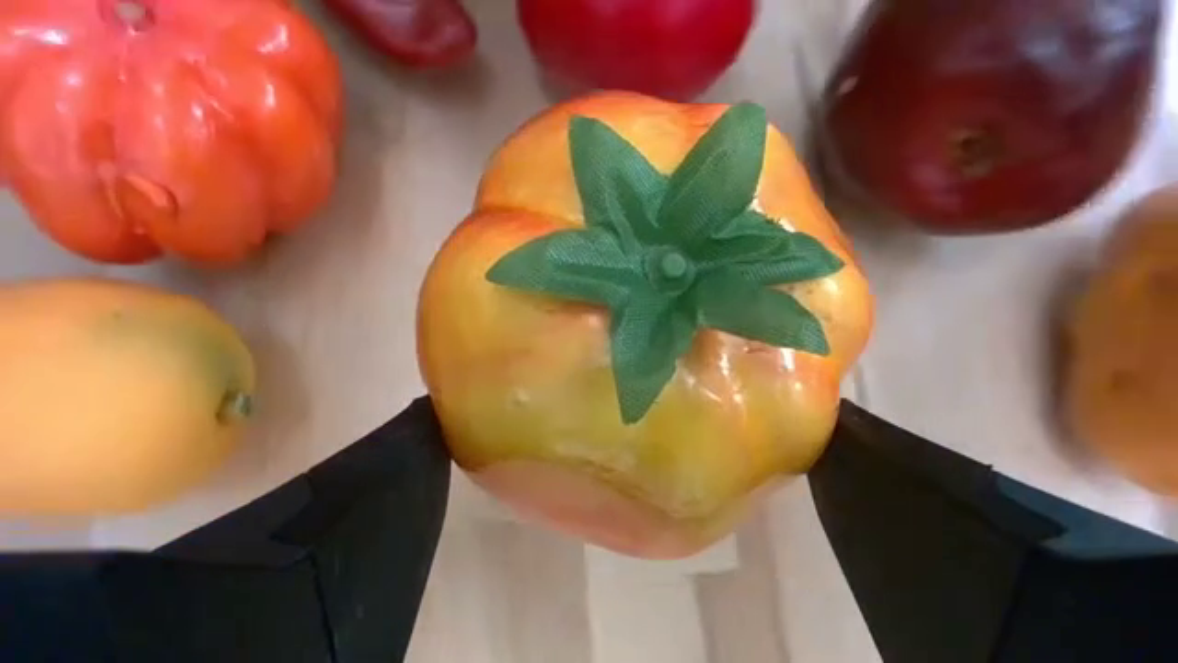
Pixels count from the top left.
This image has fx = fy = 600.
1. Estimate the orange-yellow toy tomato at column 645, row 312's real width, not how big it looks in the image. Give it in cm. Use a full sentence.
The real width of the orange-yellow toy tomato at column 645, row 312 is roughly 6.3 cm.
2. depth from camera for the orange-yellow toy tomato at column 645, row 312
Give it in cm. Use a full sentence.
From the lens, the orange-yellow toy tomato at column 645, row 312 is about 8.0 cm away.
